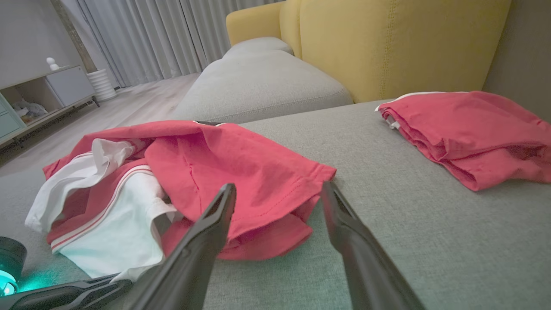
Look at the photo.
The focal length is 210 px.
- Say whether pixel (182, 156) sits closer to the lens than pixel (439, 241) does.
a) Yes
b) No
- b)
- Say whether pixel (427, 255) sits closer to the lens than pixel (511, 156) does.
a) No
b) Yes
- b)
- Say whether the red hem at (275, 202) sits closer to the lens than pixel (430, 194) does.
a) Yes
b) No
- a)
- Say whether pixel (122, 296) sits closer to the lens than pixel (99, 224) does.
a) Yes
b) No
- a)
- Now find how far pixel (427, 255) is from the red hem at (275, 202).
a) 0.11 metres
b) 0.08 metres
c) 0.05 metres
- a)
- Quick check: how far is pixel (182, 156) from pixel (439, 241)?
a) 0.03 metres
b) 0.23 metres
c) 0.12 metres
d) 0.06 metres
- b)
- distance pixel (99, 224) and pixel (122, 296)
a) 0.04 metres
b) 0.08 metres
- b)
